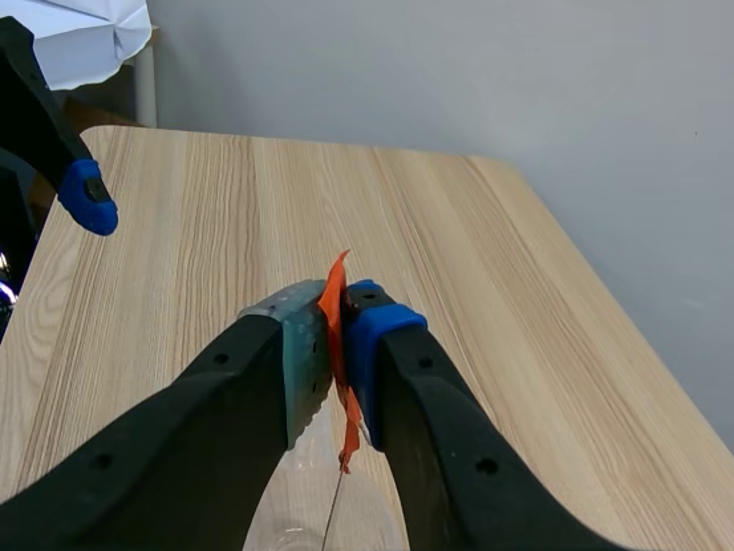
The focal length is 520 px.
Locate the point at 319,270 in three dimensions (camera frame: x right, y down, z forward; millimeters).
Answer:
(-48, -5, 528)

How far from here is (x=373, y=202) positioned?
63.9cm

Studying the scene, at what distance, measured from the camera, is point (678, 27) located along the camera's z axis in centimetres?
61.4

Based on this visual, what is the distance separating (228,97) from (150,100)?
0.514 feet

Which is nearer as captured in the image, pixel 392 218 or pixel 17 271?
pixel 392 218

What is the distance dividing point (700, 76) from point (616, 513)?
1.792 feet

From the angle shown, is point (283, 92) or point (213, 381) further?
point (283, 92)

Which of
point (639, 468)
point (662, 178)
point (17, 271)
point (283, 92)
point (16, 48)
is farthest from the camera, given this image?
point (17, 271)

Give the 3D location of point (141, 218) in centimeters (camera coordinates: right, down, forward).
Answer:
(-22.8, -5.8, 53.5)

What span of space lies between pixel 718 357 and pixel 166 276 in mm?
857

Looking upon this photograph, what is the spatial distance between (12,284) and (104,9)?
2.143 ft

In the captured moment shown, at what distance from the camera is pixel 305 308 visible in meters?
0.110

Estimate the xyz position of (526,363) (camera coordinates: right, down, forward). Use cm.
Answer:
(15.1, 8.3, 48.5)

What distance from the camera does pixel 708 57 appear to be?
0.619 m

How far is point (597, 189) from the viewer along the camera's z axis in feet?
2.474

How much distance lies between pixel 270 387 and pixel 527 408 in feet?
1.296

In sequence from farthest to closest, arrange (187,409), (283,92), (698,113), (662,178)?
(283,92), (662,178), (698,113), (187,409)

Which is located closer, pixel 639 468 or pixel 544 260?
pixel 639 468

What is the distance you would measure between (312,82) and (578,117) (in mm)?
407

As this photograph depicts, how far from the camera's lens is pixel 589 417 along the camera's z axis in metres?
0.451

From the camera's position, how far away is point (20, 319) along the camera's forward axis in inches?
16.41

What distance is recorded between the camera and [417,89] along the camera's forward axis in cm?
77.8

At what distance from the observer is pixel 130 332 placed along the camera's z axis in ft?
1.410
